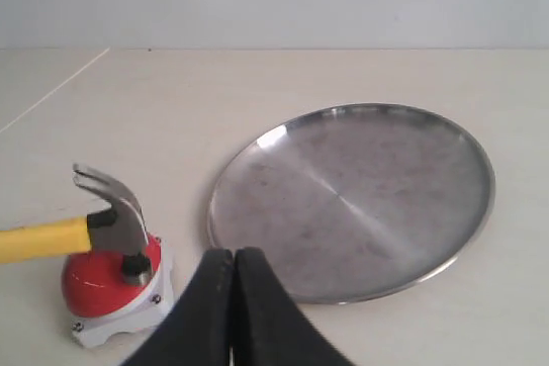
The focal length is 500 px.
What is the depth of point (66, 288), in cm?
40.4
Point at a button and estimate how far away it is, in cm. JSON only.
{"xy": [96, 288], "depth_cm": 39.2}
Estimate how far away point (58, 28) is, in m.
1.036
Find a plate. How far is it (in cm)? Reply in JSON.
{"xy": [354, 190], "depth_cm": 46.5}
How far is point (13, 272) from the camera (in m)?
0.545
